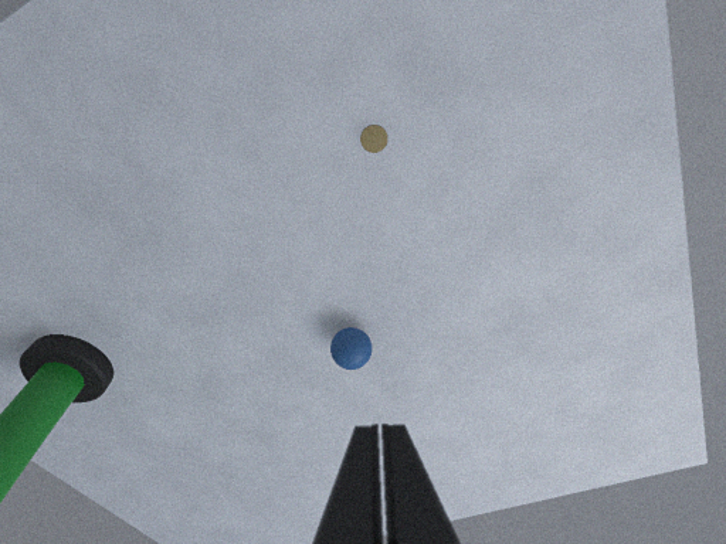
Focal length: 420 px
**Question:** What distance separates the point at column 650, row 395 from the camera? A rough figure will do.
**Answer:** 50 centimeters.

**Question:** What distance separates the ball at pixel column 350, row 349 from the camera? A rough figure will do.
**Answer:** 41 centimeters.

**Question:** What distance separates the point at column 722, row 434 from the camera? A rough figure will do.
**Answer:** 201 centimeters.

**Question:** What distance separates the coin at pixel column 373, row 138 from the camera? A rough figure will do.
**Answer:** 33 centimeters.

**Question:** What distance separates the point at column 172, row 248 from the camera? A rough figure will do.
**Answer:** 40 centimeters.

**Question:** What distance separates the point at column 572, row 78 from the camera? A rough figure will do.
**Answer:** 31 centimeters.

